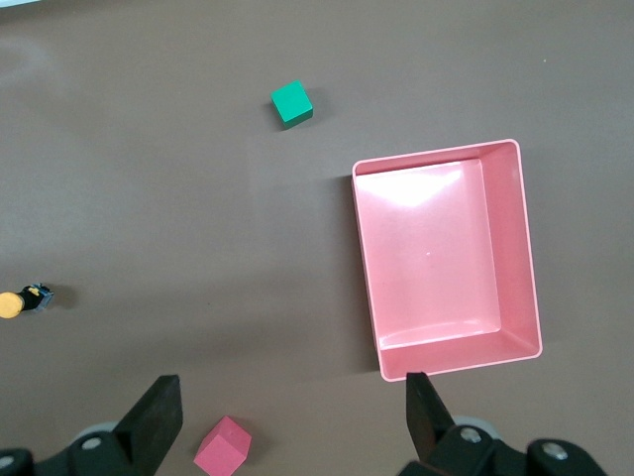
**need distance the spot at (x=141, y=81) to the spot at (x=298, y=295)
A: 8 in B: 17 in**
B

**Measure the spot at (x=329, y=84) to the spot at (x=129, y=148), straight line.
A: 90 in B: 48 in C: 25 in D: 14 in**
D

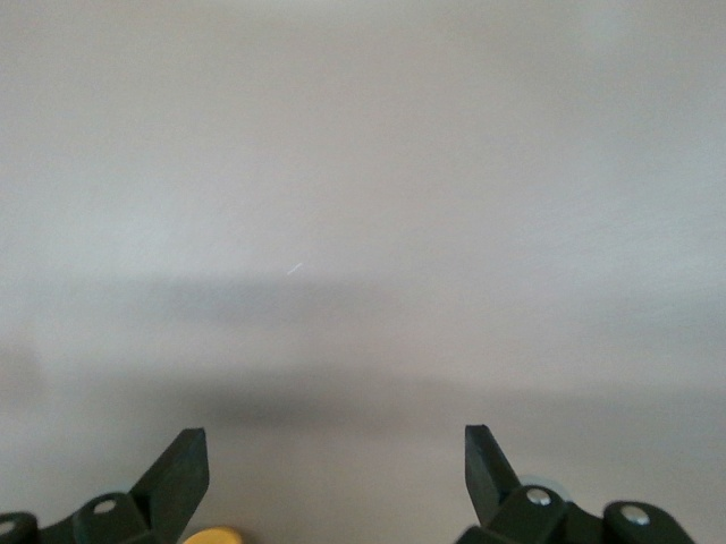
**need distance the spot at (x=250, y=222) to the spot at (x=196, y=270)
A: 1 in B: 2 in**
B

**Measure the spot at (x=526, y=224) to the spot at (x=541, y=53), straight line. No need to be exact.**
4 in

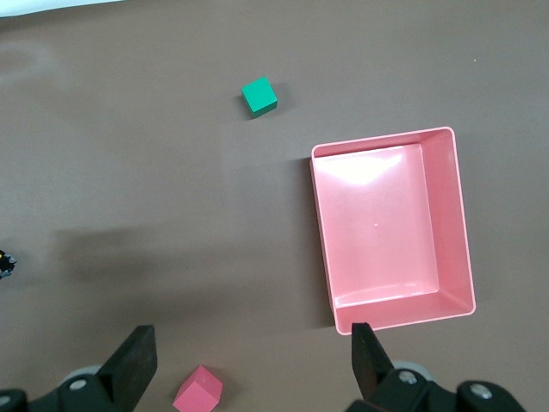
**need distance the spot at (x=59, y=340) to the spot at (x=271, y=124)
A: 38 in B: 23 in**
B

**Measure the spot at (x=19, y=115) to the spot at (x=329, y=311), straight line.
A: 28 in B: 16 in**
A

